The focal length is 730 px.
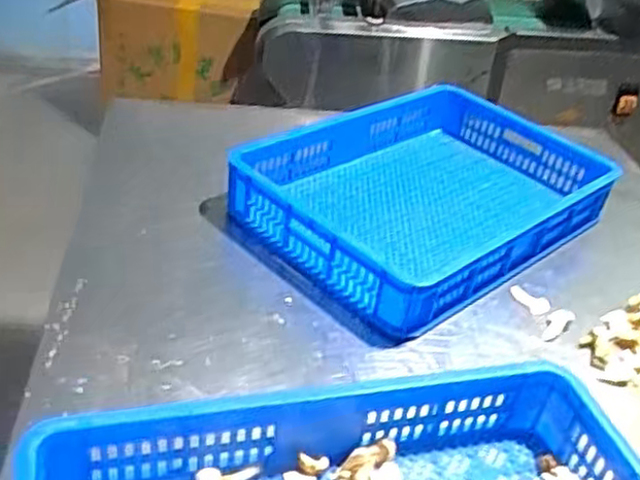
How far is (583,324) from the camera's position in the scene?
3.510ft

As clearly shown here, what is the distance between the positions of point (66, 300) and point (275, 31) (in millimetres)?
1421

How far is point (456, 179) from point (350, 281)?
46.5 centimetres

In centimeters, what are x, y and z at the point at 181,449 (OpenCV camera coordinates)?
(-14.1, 21.3, 74.2)

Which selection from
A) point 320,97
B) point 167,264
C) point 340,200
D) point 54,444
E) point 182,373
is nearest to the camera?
point 54,444

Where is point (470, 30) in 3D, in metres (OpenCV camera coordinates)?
(0.457, -0.638, 2.221)

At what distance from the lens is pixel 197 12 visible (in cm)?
280.2

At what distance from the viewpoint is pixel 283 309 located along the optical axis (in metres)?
1.026

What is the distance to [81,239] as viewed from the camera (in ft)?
3.585

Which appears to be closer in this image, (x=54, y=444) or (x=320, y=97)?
(x=54, y=444)

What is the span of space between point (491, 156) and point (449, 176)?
16.7 cm

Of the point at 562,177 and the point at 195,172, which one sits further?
the point at 195,172

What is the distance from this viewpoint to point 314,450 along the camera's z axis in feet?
2.591

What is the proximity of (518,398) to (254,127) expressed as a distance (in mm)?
959

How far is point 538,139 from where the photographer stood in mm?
1464

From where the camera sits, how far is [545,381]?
2.763 feet

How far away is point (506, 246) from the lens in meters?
1.106

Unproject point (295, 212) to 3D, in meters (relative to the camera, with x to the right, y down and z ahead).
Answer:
(-0.038, -0.041, 1.104)

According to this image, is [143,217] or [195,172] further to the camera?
[195,172]

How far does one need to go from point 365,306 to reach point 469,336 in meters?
0.156

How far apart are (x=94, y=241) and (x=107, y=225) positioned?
0.076m

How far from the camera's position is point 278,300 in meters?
1.047

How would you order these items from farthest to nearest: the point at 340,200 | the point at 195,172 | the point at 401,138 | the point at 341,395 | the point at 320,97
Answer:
the point at 320,97 > the point at 195,172 > the point at 401,138 > the point at 340,200 > the point at 341,395
